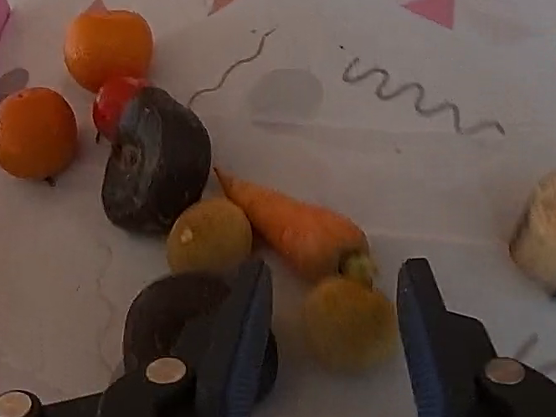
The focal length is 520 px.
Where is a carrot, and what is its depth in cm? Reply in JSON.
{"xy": [318, 240], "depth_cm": 14.3}
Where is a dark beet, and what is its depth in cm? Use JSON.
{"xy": [160, 157], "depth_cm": 15.5}
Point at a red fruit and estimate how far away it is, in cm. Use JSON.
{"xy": [109, 100], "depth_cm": 18.7}
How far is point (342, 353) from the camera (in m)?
0.125
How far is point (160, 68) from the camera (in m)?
0.226
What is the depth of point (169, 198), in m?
0.155
